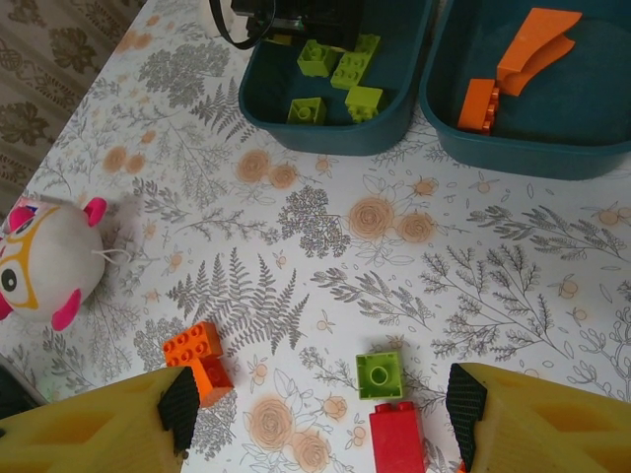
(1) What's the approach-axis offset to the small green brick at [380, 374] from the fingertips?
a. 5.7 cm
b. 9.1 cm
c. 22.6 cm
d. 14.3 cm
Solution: d
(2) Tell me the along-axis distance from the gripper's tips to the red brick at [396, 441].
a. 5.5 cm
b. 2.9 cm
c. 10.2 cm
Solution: c
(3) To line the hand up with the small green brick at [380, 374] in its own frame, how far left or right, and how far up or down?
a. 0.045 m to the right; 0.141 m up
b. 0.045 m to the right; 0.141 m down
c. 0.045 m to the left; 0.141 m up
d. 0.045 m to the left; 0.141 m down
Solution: b
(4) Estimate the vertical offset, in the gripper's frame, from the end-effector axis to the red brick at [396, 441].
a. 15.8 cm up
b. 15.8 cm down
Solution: b
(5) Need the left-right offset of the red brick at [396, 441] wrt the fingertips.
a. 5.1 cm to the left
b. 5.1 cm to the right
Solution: b
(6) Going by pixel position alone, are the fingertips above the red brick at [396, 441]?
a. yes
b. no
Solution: a
